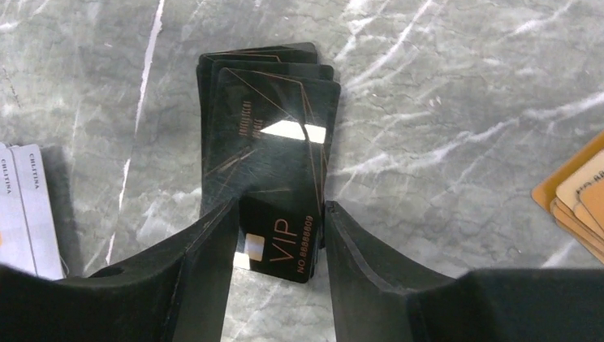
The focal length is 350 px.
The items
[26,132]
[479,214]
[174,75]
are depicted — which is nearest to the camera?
[479,214]

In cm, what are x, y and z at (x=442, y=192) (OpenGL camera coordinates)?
(5.7, -0.9, -14.4)

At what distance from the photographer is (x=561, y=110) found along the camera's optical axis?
5.24 inches

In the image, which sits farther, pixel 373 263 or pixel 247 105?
pixel 247 105

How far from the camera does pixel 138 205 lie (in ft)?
0.57

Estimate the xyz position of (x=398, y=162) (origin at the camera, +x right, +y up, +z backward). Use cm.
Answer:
(4.0, 0.4, -14.7)

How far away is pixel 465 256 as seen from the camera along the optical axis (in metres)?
0.14

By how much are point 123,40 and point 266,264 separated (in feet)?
0.42

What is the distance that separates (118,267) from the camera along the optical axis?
0.08 meters

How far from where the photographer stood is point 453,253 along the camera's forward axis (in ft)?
0.48

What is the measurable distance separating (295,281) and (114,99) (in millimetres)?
126

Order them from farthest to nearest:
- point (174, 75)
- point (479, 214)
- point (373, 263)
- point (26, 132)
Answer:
point (26, 132) → point (174, 75) → point (479, 214) → point (373, 263)

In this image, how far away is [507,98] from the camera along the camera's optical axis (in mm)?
137

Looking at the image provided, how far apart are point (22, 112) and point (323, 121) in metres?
0.17

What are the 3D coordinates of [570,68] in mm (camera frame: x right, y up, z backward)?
(100, 38, -132)

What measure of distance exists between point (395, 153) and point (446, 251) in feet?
0.15

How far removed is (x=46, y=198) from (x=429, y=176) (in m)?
0.18

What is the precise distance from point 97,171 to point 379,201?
14.2cm

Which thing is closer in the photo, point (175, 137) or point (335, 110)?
point (335, 110)

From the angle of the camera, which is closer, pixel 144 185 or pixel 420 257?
pixel 420 257

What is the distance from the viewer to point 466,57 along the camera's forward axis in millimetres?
139

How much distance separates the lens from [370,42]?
0.15 metres

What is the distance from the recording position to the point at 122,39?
17.0 cm
